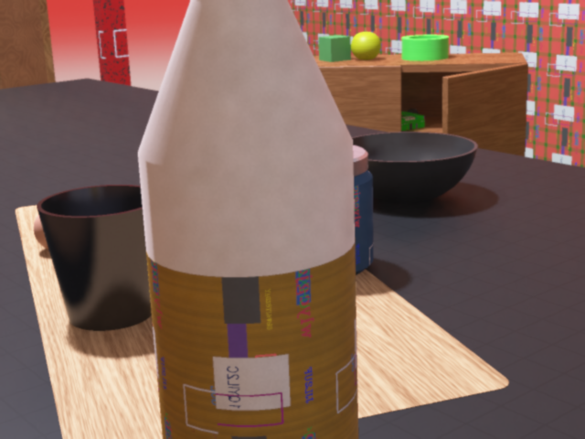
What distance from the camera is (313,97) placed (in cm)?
30.5

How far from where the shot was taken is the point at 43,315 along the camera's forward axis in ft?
2.221

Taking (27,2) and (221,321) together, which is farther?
(27,2)

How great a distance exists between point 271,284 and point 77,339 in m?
0.362

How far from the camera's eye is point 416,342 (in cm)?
60.6

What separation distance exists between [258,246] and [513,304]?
406mm

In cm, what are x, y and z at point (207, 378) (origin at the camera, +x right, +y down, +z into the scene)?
(-2.9, 5.4, 31.6)

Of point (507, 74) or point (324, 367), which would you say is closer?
point (324, 367)

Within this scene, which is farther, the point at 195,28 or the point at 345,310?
the point at 345,310

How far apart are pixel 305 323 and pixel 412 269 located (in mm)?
441

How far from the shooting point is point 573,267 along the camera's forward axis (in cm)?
73.3

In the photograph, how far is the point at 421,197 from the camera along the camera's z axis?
2.989ft

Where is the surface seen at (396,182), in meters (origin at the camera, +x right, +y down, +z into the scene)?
(0.100, -0.036, 0.890)

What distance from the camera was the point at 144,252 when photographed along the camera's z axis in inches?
25.11

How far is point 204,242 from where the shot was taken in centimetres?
30.1

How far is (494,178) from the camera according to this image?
101.2 centimetres

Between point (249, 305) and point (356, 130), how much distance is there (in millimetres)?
1015
